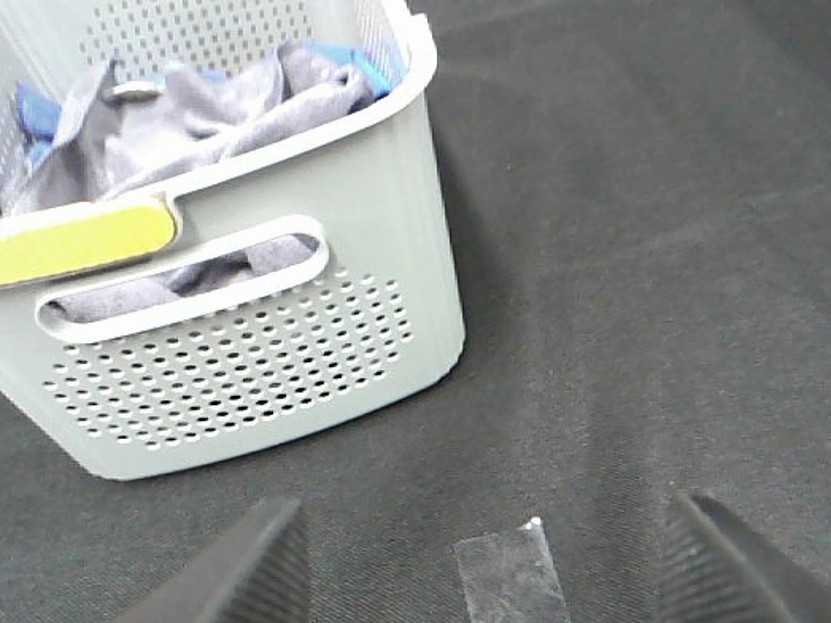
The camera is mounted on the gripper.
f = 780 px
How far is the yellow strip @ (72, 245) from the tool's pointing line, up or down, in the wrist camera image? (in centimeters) up 0.3 centimetres
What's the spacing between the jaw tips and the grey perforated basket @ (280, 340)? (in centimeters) 27.5 centimetres
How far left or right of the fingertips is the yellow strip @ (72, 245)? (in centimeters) left 15.1 centimetres
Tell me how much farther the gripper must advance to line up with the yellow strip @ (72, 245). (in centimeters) 19.1 centimetres
